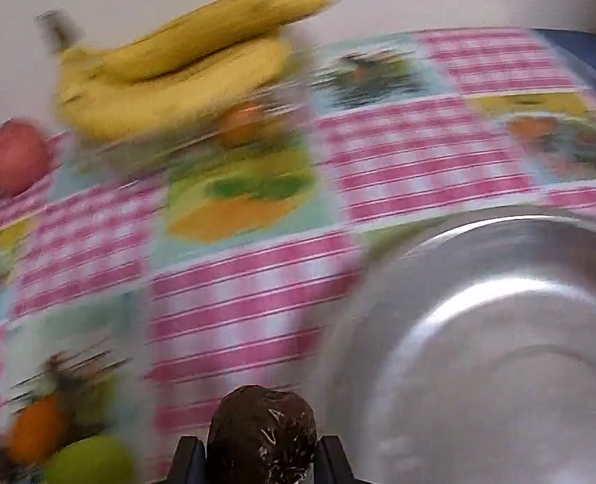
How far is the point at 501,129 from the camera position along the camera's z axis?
0.281 meters

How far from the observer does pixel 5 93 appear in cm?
37.6

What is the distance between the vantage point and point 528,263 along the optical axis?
199 millimetres

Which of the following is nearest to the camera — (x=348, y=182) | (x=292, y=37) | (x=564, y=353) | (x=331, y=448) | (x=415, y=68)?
(x=331, y=448)

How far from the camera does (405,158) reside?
26.9 cm

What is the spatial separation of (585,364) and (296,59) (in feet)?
0.842

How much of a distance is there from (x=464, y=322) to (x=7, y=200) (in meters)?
0.428

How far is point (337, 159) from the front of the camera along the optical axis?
0.283 m

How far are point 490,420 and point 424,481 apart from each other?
4.2 centimetres

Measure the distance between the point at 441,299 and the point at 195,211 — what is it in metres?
0.164

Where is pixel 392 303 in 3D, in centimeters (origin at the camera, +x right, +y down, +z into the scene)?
(4.3, 2.7, 18.9)

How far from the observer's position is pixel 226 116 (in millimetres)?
280

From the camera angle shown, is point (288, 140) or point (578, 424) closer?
point (578, 424)

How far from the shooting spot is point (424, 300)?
197 mm

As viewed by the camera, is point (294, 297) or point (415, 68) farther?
point (415, 68)

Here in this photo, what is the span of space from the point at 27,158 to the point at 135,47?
164 mm

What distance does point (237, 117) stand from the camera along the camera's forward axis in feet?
0.935

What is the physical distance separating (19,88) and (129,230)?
0.874 ft

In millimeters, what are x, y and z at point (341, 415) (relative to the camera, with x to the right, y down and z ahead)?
(19, 71, 166)

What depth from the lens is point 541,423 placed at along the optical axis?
16.3 cm

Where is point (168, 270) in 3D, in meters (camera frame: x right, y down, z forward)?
(-0.077, 0.016, 0.250)

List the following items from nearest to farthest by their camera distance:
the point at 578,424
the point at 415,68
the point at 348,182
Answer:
the point at 578,424, the point at 348,182, the point at 415,68
